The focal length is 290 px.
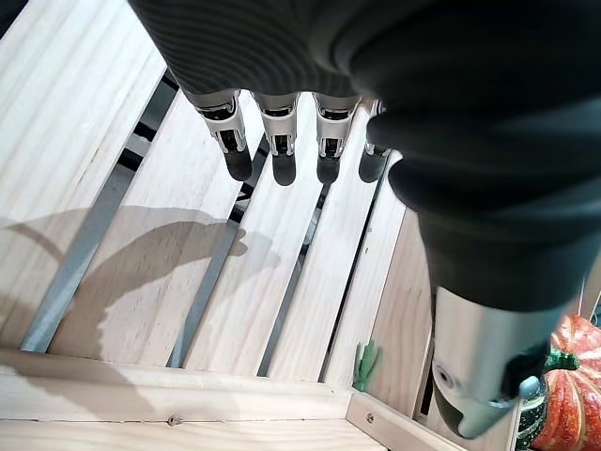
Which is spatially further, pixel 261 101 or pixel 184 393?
pixel 184 393

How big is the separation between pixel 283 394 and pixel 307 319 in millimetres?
61

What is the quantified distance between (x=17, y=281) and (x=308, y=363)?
20.8 centimetres

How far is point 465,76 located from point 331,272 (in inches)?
9.08

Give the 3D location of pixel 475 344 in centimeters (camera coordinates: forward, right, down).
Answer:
(6.7, 3.9, 2.3)

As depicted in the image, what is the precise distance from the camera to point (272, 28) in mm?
63

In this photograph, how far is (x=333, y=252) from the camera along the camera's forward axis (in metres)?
0.270

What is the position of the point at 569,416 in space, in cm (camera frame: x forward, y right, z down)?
(36.6, 33.3, 21.9)

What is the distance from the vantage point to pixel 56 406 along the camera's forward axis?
0.141 meters

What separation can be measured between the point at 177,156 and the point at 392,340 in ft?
0.849

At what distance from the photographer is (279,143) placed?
0.508 ft

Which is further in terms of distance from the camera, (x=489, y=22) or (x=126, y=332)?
(x=126, y=332)

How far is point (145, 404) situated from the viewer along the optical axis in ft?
0.555

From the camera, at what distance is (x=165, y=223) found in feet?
0.591

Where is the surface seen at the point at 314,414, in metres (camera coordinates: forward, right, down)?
(0.252, 0.007, 0.146)

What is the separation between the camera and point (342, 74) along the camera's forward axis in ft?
0.229

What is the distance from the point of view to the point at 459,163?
0.052 metres

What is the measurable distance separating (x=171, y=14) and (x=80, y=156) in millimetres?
122

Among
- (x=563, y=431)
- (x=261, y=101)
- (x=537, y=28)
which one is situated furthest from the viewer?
(x=563, y=431)

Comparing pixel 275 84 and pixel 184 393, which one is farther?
pixel 184 393

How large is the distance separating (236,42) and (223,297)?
16.8cm

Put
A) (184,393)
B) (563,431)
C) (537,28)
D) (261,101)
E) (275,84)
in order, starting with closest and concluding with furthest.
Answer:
(537,28)
(275,84)
(261,101)
(184,393)
(563,431)

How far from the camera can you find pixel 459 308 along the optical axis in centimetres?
6.6
